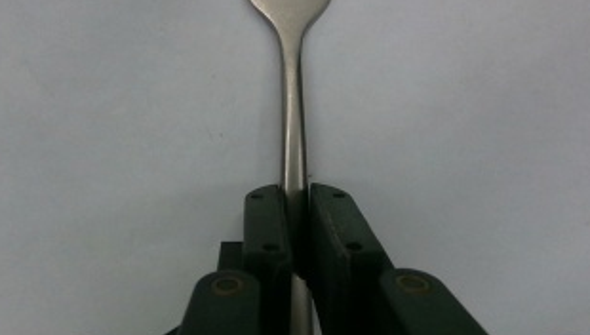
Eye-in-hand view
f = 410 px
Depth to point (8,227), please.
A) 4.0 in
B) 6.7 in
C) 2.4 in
A
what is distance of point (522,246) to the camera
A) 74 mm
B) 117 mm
B
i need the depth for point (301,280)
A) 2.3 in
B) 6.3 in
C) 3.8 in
C
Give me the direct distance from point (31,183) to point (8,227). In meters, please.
0.013 m
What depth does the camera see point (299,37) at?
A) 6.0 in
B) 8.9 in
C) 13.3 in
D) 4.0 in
D
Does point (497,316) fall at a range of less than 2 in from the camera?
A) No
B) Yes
A
